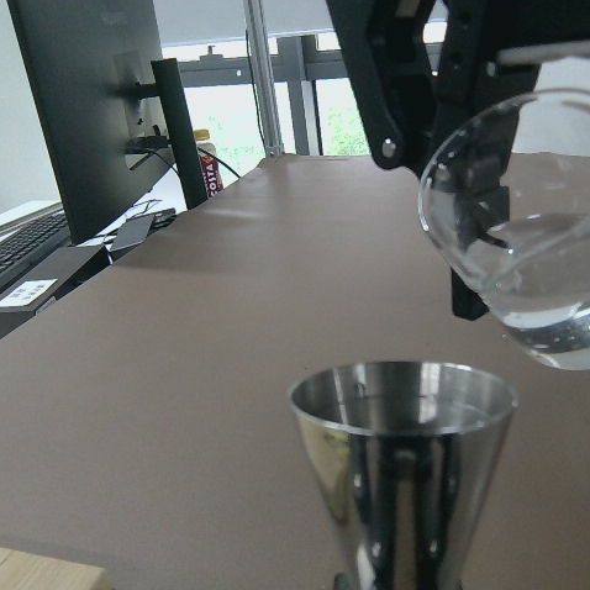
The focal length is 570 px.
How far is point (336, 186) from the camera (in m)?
1.009
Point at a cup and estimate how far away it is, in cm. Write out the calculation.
Position in the image: (533, 191)
Edge pixels: (516, 341), (545, 91)
Size in the image = √((545 − 516)² + (341 − 91)²) = 252 px
Physical size ≈ 6.0 cm
Depth = focal length × physical size / size in the image = 570 × 6.0 / 252 = 13.6 cm
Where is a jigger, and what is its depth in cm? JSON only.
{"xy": [401, 436], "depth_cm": 9.7}
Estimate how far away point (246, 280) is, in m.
0.685
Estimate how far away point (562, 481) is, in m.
0.367
